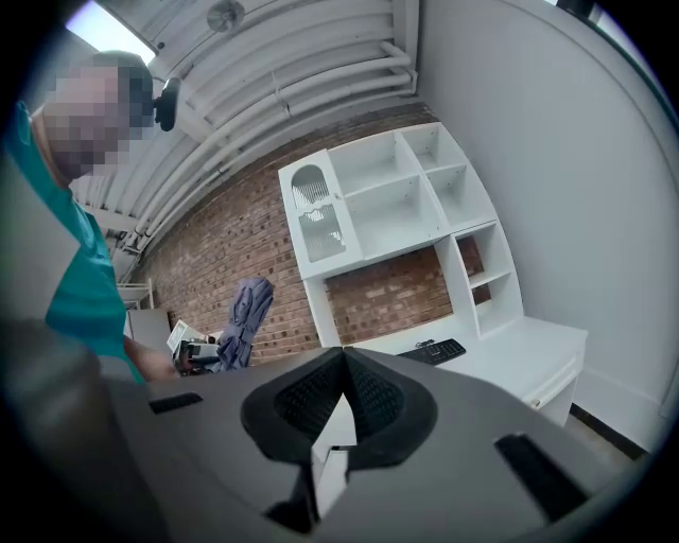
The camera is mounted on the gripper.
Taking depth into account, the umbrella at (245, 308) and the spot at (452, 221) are 1075 mm apart.
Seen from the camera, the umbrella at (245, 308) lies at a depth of 270 mm.
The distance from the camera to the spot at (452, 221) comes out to 831 mm.
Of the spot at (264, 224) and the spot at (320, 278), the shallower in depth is the spot at (320, 278).
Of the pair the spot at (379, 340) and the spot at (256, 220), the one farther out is the spot at (256, 220).
